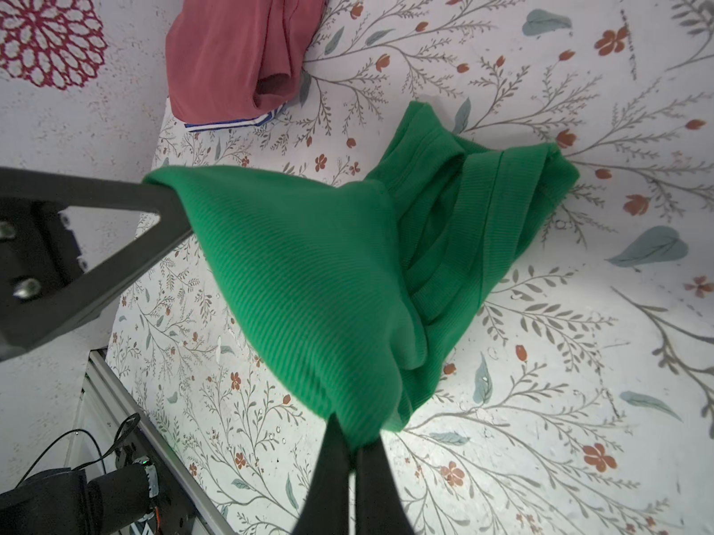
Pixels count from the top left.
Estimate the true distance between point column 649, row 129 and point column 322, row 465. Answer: roughly 0.240 m
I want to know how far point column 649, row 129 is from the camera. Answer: 0.176 m, roughly.
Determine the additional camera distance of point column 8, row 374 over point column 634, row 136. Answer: Close to 0.324 m.
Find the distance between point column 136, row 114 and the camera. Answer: It's roughly 0.540 m from the lens.
